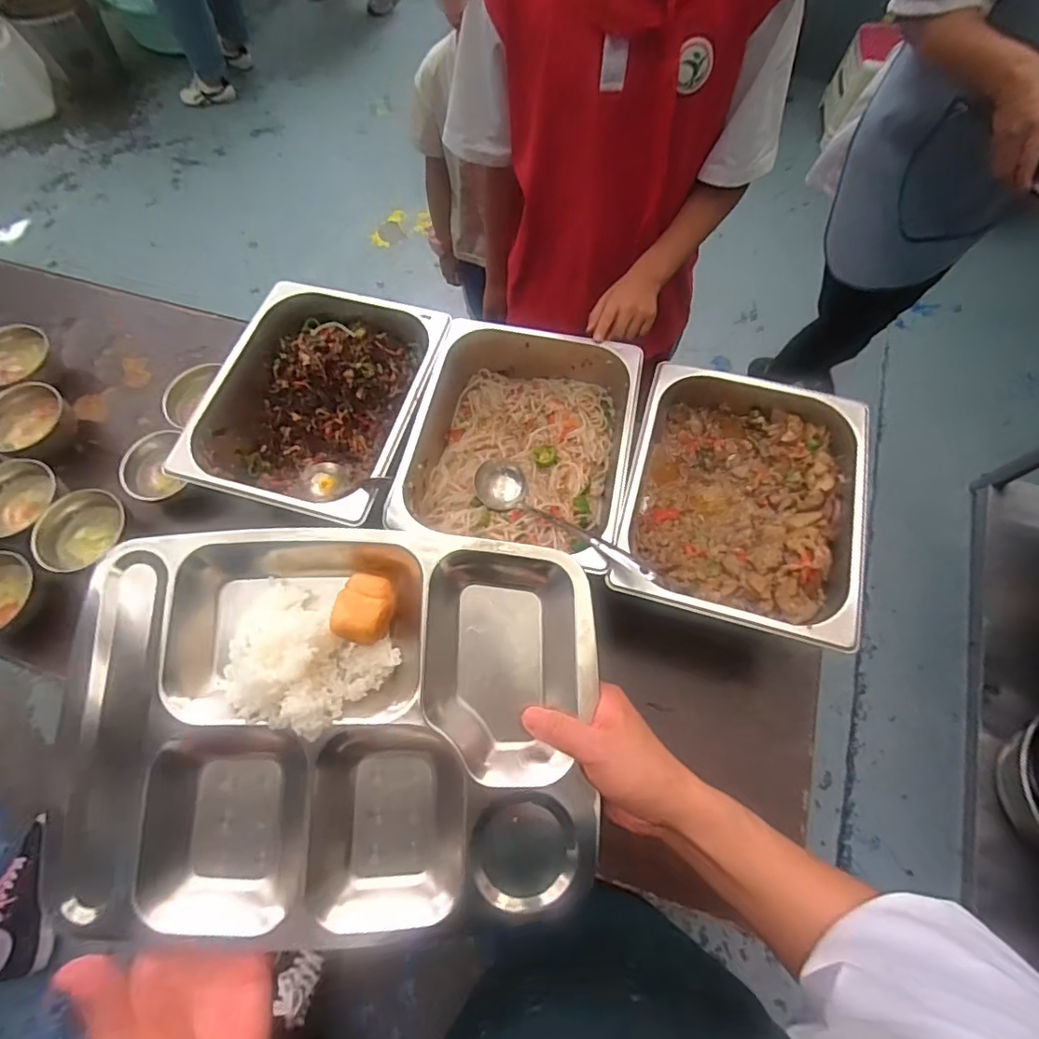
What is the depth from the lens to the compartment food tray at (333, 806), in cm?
37.5
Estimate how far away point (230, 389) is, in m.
0.69
